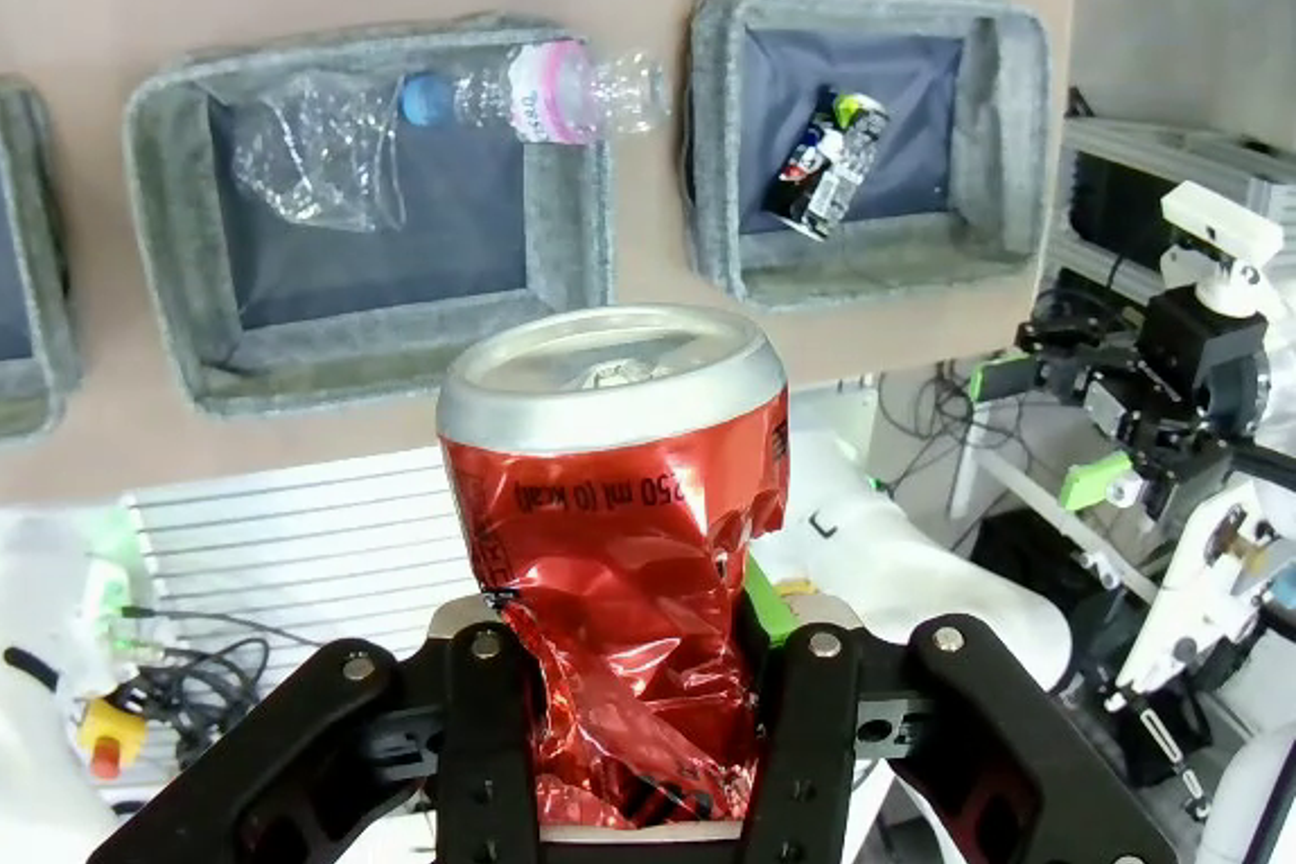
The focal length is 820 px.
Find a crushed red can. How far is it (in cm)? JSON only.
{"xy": [615, 438], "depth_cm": 10.4}
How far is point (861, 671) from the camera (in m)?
0.104
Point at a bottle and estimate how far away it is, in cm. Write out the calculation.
Location: (545, 89)
Endpoints: (535, 46), (535, 140)
Apparent size = 140 − 46 = 94 px
Real size ≈ 5.4 cm
Distance from the camera = focal length × real size / apparent size = 820 × 5.4 / 94 = 47.1 cm
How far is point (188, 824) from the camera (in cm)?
7.3
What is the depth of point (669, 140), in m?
0.583
